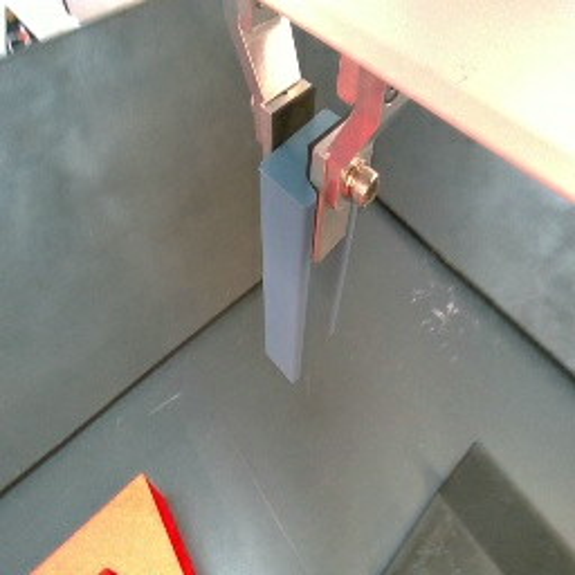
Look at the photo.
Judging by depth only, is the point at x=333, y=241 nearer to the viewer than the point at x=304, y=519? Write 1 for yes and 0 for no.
1
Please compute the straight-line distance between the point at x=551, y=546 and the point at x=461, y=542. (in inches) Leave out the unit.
2.0
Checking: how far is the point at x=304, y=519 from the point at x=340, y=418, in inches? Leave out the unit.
2.6
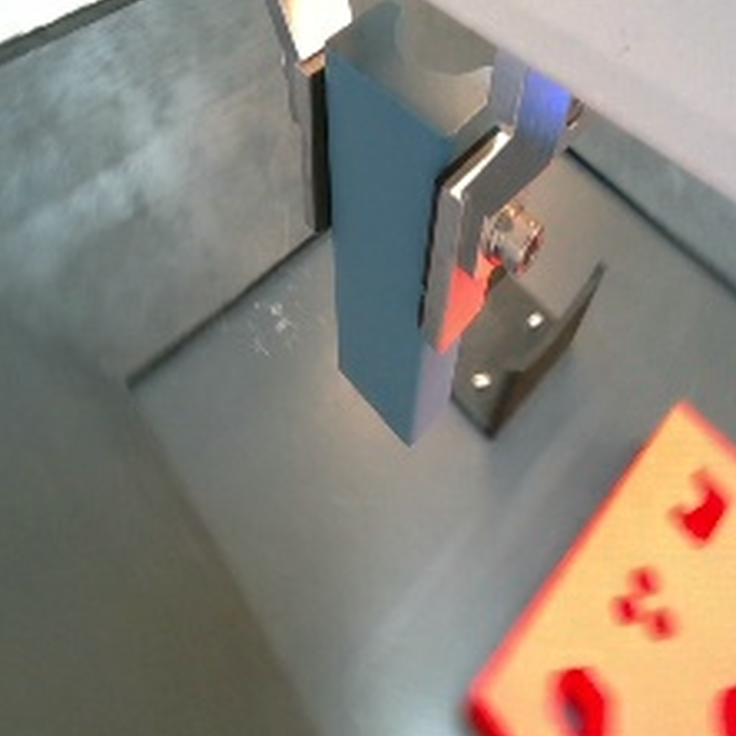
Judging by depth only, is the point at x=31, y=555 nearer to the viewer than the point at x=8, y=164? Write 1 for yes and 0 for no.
1
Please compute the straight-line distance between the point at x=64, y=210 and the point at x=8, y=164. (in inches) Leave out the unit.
1.7
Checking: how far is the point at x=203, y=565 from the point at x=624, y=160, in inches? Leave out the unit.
20.6
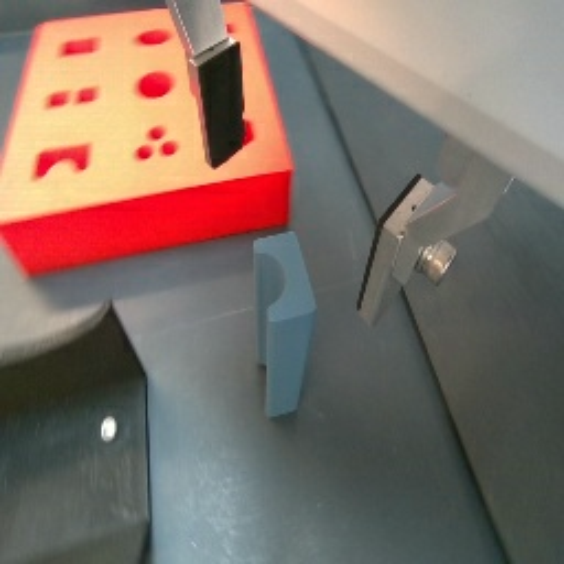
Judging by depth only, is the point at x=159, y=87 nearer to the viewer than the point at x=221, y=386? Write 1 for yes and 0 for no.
0
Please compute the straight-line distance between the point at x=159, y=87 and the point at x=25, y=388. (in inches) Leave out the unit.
9.4
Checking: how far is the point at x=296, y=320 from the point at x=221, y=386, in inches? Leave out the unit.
4.3
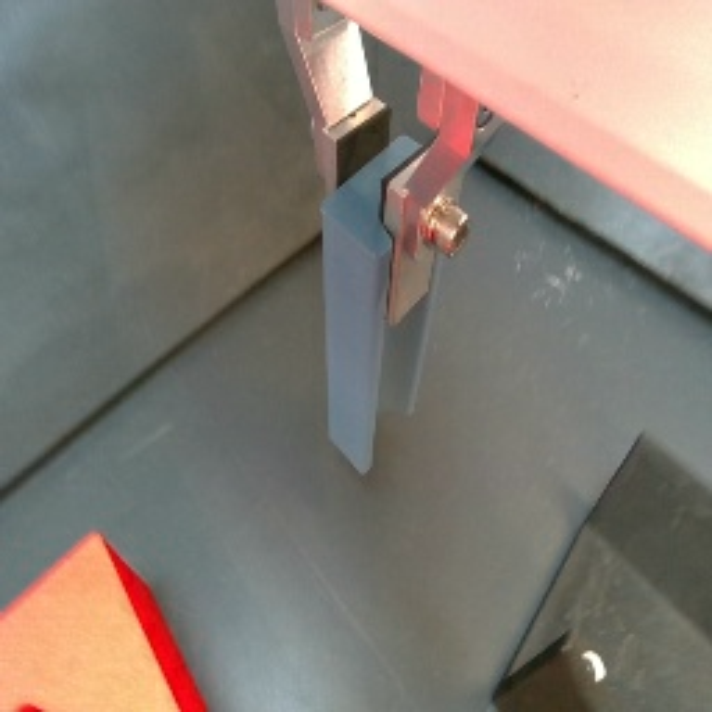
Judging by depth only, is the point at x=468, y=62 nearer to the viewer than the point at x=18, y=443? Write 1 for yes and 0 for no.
1
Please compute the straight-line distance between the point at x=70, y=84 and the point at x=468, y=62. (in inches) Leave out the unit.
9.3
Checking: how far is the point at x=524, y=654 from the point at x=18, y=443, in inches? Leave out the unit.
9.8
